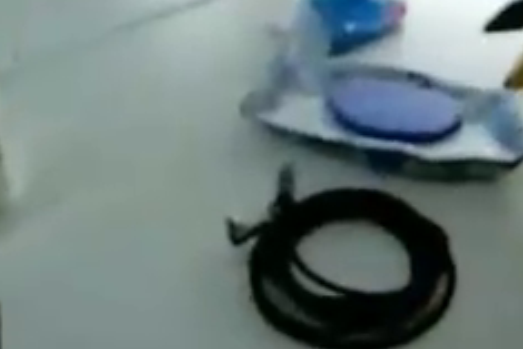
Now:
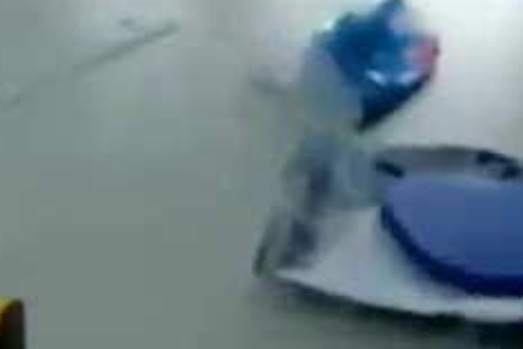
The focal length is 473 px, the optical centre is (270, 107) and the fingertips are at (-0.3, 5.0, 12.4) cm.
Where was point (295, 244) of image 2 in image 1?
[267, 103]
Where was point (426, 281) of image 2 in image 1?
[344, 129]
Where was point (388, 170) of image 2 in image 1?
[339, 76]
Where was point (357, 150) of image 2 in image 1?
[322, 65]
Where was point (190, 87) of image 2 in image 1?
[222, 38]
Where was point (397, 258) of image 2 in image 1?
[329, 118]
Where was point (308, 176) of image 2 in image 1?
[280, 68]
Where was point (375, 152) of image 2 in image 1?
[333, 66]
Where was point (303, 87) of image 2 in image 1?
[295, 29]
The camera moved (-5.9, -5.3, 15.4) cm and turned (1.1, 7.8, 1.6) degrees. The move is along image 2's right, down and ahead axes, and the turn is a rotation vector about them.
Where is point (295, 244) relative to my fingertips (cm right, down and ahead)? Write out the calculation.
In image 1: (267, 103)
Lens distortion: small
With the camera's turn undone = (267, 103) rotated by (-1.1, -7.8, -1.6) degrees = (202, 113)
Disparity in y = 113 - 244 = -131 px
Pixels from centre = 113 - 107 = 6 px
Depth = (focal length · move down - pixels from centre · move ahead) / disparity = (473 · (-5.3) - 6 · 15.4) / (-131) = (-2506.9 - 92.4) / (-131) = -2599.3 / (-131) = 19.8 cm
Right of the camera ≈ 1.1 cm
Down from the camera ≈ 5.9 cm
From the fingertips = (right, down, depth) - fingertips = (1.1, 5.9, 19.8) - (-0.3, 5.0, 12.4) = (1.4, 0.9, 7.4) cm
Would closing now pinch that exact spot? no
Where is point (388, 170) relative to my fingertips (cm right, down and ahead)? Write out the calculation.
In image 1: (339, 76)
Lens distortion: small
With the camera's turn undone = (339, 76) rotated by (-1.1, -7.8, -1.6) degrees = (273, 84)
Disparity in x = 273 - 388 = -115 px
Pixels from centre = 273 - 270 = 3 px
Depth = (focal length · move right - pixels from centre · move ahead) / disparity = (473 · (-5.9) - 3 · 15.4) / (-115) = (-2790.7 - 46.2) / (-115) = -2836.9 / (-115) = 24.7 cm
Right of the camera ≈ 6.3 cm
Down from the camera ≈ 3.4 cm
From the fingertips = (right, down, depth) - fingertips = (6.3, 3.4, 24.7) - (-0.3, 5.0, 12.4) = (6.6, -1.6, 12.3) cm
Would closing now pinch that exact spot? no
